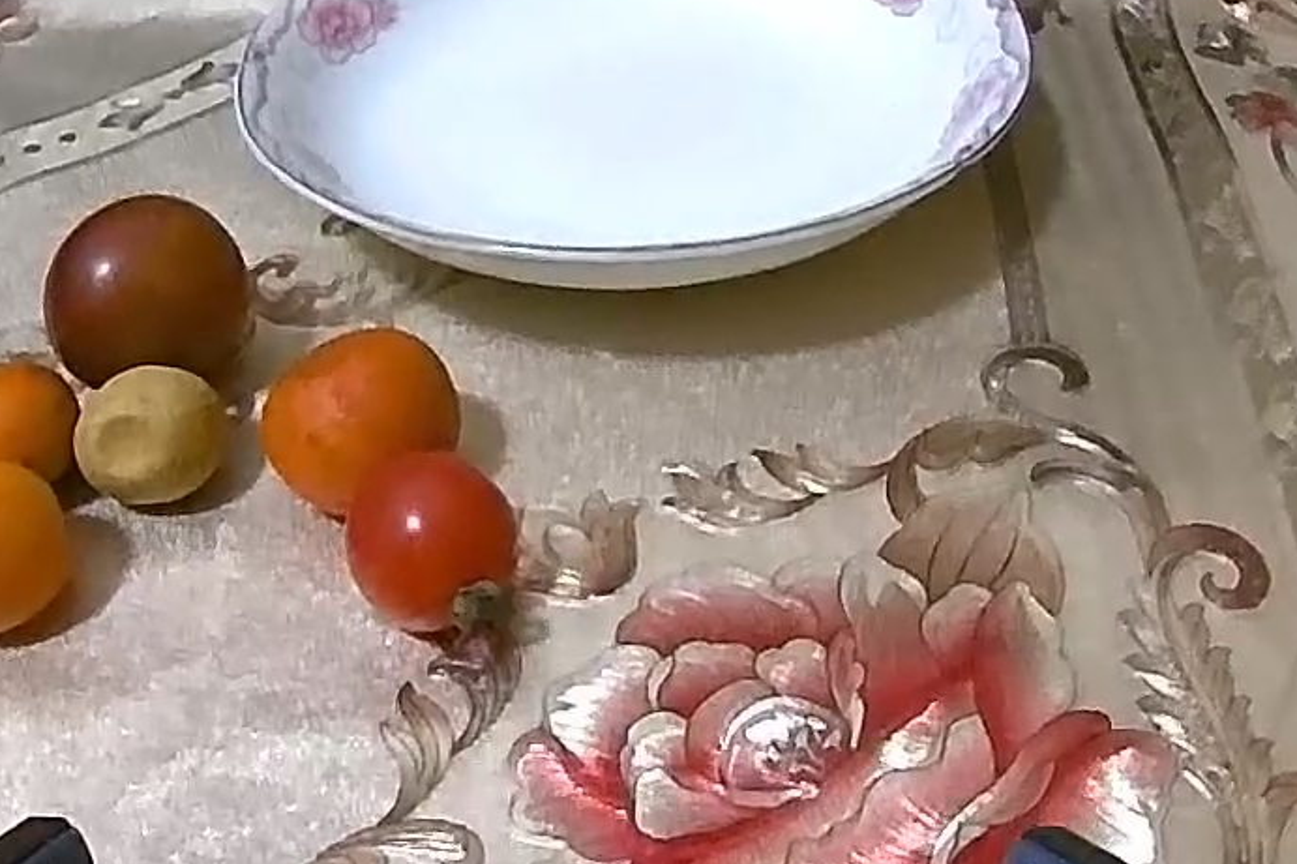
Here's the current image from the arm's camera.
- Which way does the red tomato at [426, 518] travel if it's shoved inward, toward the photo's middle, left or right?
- right
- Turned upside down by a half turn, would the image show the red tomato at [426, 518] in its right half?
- yes
